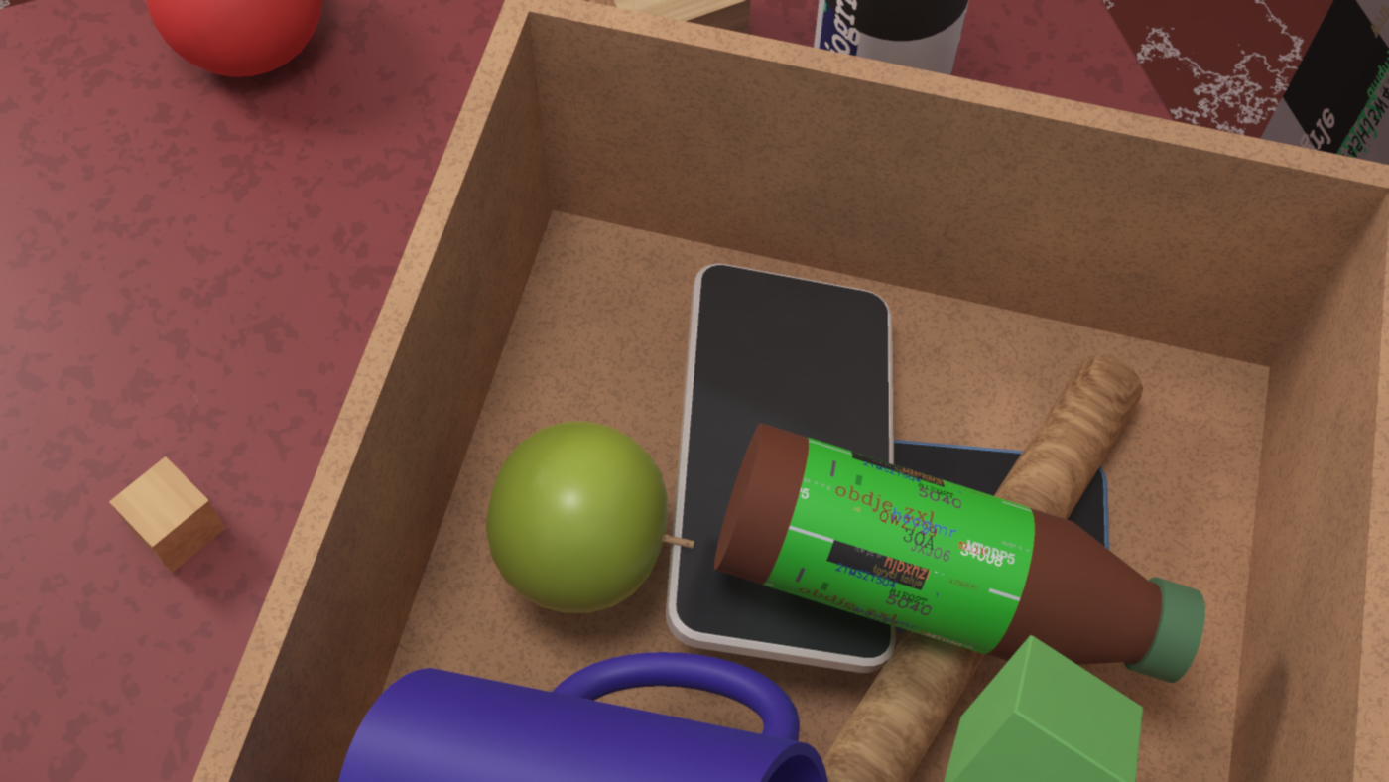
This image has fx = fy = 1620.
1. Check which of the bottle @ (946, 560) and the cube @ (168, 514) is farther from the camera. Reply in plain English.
The more distant is the cube.
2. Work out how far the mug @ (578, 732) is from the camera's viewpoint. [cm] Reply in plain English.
Estimated at 40.4 cm.
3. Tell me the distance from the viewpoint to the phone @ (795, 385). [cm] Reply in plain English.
Around 56.8 cm.
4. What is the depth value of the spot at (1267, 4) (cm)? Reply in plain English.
Depth: 157.9 cm.
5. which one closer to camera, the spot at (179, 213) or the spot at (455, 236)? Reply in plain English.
The spot at (455, 236).
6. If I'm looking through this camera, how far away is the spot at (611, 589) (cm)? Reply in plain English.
Somewhere near 50.6 cm.
